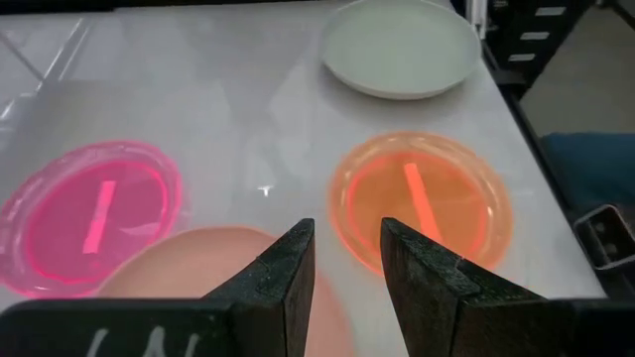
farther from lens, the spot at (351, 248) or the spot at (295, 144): the spot at (295, 144)
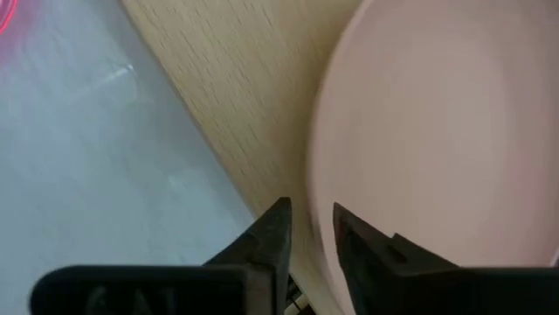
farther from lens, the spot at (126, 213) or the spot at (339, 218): the spot at (126, 213)
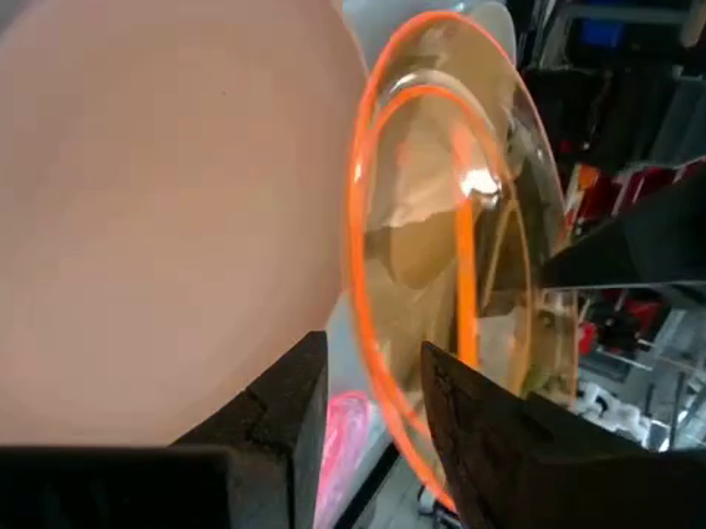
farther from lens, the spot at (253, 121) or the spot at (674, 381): the spot at (674, 381)
